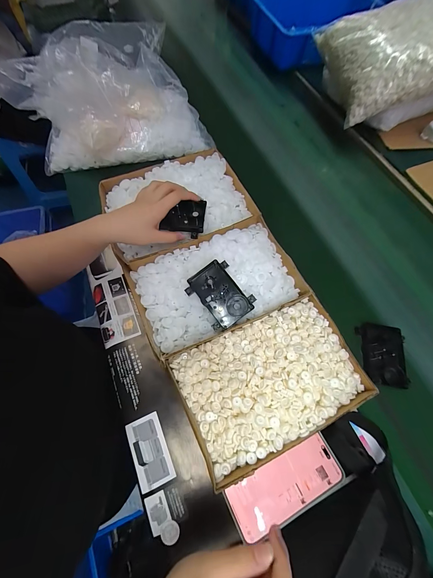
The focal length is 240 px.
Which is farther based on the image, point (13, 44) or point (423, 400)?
point (13, 44)

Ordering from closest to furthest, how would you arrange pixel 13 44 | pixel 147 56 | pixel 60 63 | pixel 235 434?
pixel 235 434 → pixel 60 63 → pixel 147 56 → pixel 13 44

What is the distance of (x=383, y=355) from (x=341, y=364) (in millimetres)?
105

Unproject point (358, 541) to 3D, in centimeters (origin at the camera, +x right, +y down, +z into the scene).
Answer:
(14.6, 25.8, 24.2)

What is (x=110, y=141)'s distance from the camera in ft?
1.517

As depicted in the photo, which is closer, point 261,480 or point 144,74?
point 261,480

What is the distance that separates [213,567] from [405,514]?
227mm

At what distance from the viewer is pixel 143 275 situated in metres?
0.404

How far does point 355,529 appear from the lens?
0.251 meters

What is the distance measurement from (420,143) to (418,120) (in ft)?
0.239

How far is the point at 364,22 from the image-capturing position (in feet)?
1.594

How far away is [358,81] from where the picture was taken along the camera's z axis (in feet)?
1.659

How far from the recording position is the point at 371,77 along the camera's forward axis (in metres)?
0.488

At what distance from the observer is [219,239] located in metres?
0.424

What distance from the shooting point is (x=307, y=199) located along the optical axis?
29.20 inches

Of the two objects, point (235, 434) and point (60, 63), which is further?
point (60, 63)

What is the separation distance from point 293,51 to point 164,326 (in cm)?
79.7

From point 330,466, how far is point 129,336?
1.158 feet

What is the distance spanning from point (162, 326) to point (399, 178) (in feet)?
2.027

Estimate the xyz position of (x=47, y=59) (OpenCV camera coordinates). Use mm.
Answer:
(-314, -428, 440)

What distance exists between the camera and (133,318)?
413 millimetres

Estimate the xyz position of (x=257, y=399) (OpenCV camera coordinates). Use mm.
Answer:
(56, 150, 321)

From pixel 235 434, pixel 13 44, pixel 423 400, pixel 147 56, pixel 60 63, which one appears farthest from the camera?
pixel 13 44
